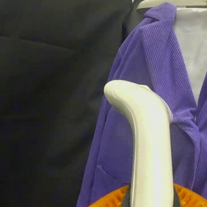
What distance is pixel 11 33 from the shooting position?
24.89 inches

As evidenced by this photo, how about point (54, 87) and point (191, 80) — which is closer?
point (191, 80)

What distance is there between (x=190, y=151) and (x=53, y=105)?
0.680m

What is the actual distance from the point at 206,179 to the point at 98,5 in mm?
1051

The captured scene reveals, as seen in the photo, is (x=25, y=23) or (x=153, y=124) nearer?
(x=153, y=124)

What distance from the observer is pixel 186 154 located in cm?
23.3

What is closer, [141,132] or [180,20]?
[141,132]

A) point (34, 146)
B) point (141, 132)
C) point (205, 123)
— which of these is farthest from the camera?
point (34, 146)

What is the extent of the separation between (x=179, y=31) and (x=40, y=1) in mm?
701

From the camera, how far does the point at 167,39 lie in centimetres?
27.0

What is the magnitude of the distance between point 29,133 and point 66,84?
30.1 cm

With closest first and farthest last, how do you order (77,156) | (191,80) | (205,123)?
1. (205,123)
2. (191,80)
3. (77,156)

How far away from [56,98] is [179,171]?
680 millimetres

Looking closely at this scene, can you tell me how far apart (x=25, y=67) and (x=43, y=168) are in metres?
0.511

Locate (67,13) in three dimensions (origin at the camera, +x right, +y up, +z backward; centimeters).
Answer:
(-20.0, 48.9, -79.4)

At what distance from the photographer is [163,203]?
0.303ft

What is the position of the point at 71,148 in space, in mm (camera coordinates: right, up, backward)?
(-158, -241, -852)

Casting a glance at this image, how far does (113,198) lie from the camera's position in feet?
0.369

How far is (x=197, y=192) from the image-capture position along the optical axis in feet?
0.685

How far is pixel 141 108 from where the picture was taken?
5.93 inches

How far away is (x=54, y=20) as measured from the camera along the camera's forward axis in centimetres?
75.5

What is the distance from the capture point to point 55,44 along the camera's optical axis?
0.784 m

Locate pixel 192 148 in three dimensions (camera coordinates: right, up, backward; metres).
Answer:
(0.120, -0.072, -0.227)
